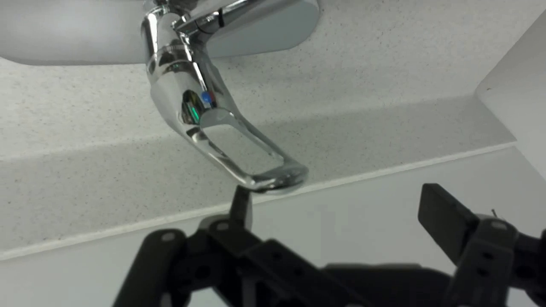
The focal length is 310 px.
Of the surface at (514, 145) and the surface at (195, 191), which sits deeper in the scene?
the surface at (514, 145)

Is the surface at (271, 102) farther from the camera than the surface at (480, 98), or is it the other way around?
the surface at (480, 98)

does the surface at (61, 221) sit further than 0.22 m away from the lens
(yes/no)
yes

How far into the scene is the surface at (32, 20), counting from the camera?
0.215 m

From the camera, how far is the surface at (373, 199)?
0.363 m

